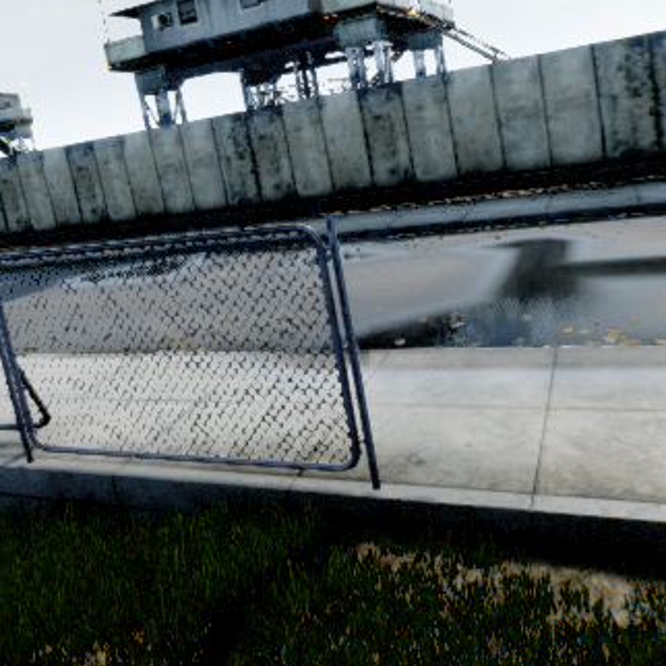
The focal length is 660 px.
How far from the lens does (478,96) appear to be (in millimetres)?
16596

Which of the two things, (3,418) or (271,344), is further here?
(271,344)

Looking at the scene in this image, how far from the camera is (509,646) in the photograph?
3983 mm

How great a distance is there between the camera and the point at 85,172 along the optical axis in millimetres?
22110

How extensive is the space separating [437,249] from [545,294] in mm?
4106

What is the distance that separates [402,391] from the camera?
712 centimetres

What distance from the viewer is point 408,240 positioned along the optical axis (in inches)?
587

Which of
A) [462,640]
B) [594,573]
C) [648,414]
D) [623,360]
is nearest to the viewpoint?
[462,640]

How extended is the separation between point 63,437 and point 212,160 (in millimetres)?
14285

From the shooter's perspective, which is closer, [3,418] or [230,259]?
[3,418]

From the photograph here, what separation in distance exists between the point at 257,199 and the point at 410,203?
491 centimetres

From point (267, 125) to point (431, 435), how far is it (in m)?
14.9

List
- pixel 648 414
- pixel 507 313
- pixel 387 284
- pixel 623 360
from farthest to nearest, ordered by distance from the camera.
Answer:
1. pixel 387 284
2. pixel 507 313
3. pixel 623 360
4. pixel 648 414

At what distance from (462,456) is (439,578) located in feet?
3.88

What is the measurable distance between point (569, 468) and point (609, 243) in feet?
25.3

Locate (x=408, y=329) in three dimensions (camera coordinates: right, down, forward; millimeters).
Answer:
(1039, -120, 9438)

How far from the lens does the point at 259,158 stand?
19.5 m

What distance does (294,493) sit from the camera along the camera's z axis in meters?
5.74

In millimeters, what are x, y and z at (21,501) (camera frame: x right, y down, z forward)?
(-3085, 1592, 6829)

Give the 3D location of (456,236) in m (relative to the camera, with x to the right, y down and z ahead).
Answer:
(2.68, -2.20, 14.47)

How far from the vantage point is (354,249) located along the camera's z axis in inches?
592

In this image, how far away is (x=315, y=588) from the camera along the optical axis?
4548 mm

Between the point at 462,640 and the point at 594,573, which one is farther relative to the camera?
the point at 594,573
